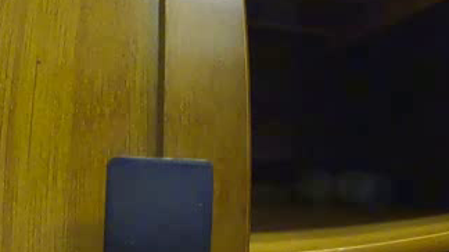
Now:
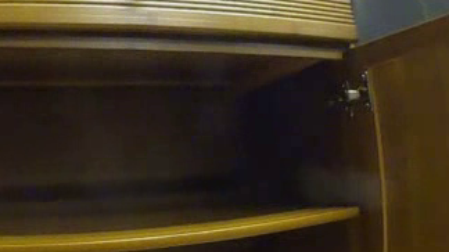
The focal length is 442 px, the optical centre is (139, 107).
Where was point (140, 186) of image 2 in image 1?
hidden
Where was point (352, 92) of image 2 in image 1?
out of view
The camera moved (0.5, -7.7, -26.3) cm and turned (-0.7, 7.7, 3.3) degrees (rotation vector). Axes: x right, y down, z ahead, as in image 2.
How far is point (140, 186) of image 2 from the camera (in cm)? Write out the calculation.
Match in image 1: hidden, so can't triangulate
Estimated depth ≈ 81.4 cm
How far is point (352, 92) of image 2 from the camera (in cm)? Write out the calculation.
Match in image 1: out of view, so can't triangulate
Estimated depth ≈ 52.5 cm
